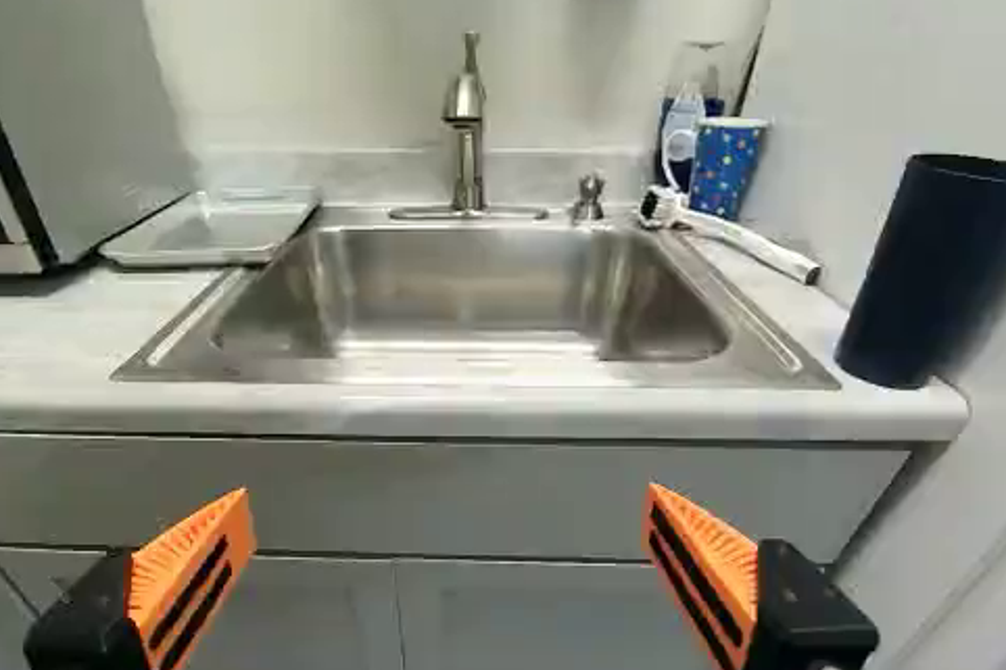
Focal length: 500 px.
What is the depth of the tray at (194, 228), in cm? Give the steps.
True size: about 24.4 cm
Edge pixels: (125, 232), (304, 223)
Size in pixels = sqrt((304 - 125)^2 + (232 - 223)^2) = 179 px
Distance = focal length * true size / size in pixels = 500 * 24.4 / 179 = 68.2 cm
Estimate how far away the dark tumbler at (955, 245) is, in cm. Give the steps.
True size: about 18.1 cm
Edge pixels: (900, 388), (989, 159)
Size in pixels = sqrt((989 - 900)^2 + (388 - 159)^2) = 246 px
Distance = focal length * true size / size in pixels = 500 * 18.1 / 246 = 36.8 cm
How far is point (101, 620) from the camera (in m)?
0.110
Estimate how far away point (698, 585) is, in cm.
14.2
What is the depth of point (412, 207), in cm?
87.7
